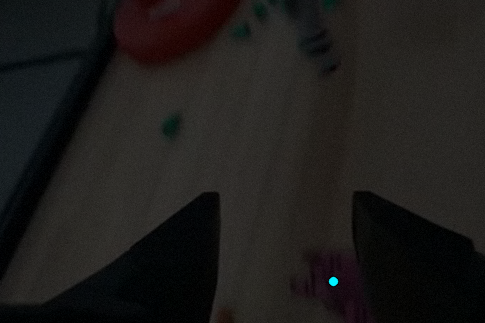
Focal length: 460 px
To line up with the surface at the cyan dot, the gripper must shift right.
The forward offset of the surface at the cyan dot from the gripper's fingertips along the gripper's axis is 10.5 cm.
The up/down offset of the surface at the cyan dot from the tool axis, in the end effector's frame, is 9.9 cm down.
